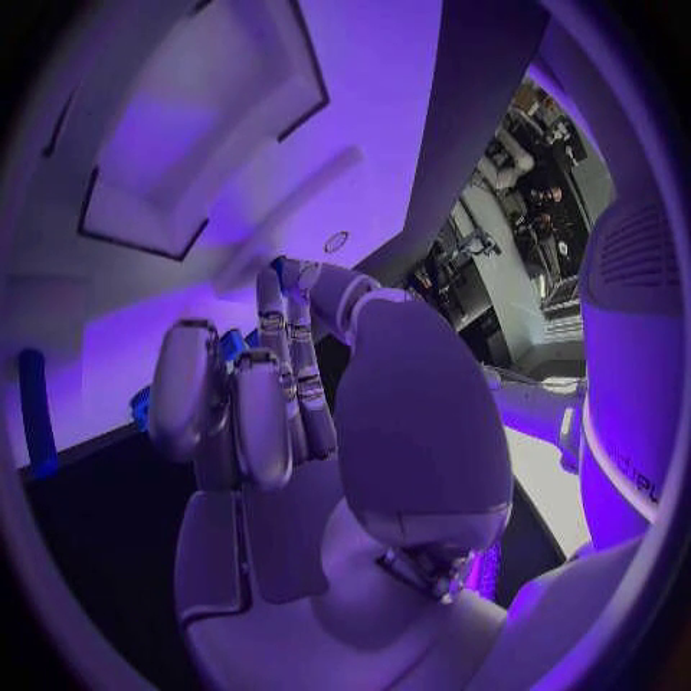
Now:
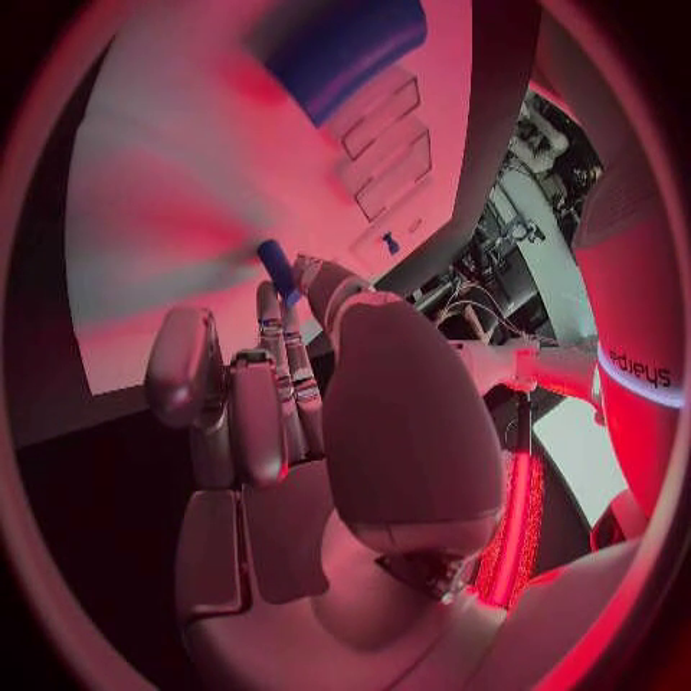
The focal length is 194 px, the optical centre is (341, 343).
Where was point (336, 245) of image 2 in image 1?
[174, 293]
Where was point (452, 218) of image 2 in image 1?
[403, 232]
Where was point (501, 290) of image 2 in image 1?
[456, 304]
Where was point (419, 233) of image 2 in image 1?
[351, 251]
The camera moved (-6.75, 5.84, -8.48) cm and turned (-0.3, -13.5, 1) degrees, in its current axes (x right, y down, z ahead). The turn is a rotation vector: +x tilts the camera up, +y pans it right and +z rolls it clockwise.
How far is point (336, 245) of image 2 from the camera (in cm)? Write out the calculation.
Match in image 1: (174, 293)
Lens distortion: too large to triangulate
Depth by eye ≈ 19.0 cm
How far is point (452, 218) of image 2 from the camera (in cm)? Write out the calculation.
Match in image 1: (403, 232)
Lens distortion: too large to triangulate
Depth by eye ≈ 29.7 cm
